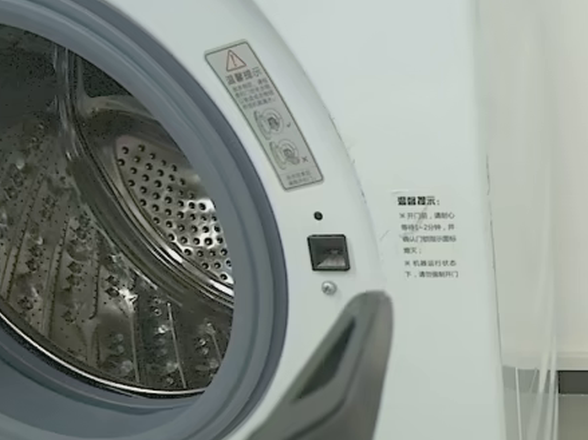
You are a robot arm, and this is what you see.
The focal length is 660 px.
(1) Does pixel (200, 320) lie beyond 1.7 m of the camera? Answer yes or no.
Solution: no
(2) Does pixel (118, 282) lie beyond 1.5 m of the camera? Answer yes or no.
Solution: no
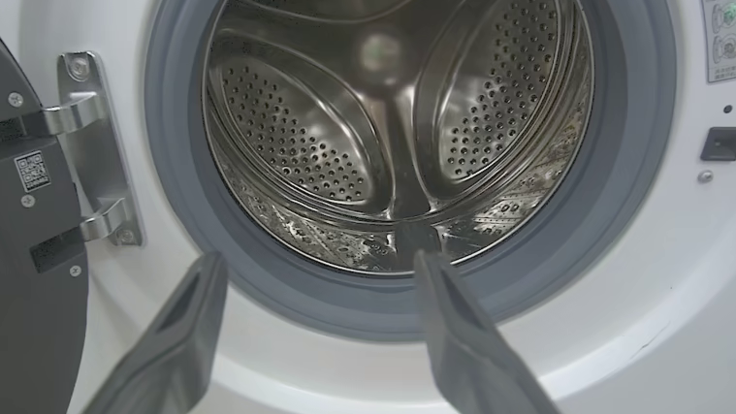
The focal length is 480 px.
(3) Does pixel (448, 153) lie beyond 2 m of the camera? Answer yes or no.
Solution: no
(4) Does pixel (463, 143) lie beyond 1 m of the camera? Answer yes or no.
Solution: no
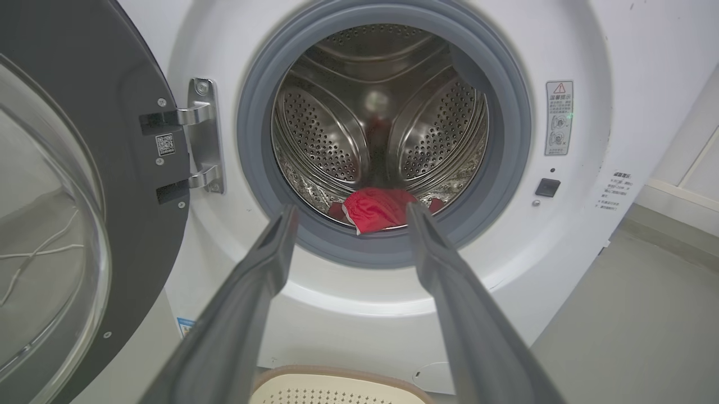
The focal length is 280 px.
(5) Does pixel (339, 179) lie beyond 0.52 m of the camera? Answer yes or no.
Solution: yes
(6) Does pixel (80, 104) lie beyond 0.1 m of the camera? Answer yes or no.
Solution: yes
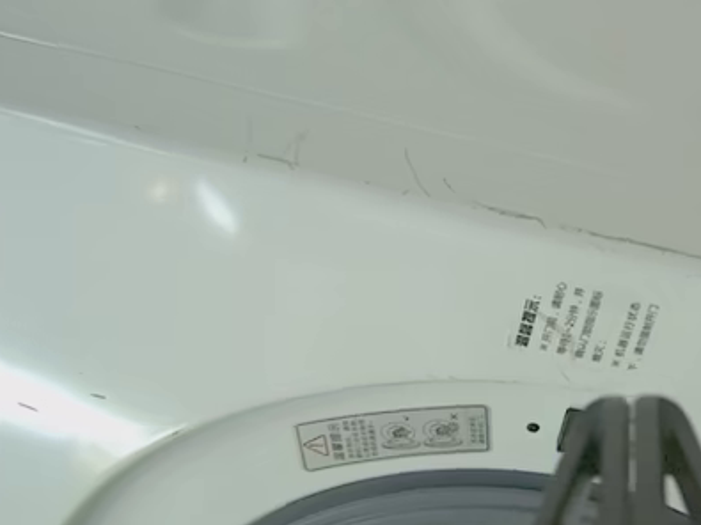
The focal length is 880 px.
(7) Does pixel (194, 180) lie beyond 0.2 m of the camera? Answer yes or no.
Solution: yes
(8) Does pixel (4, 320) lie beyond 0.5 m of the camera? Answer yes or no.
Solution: no
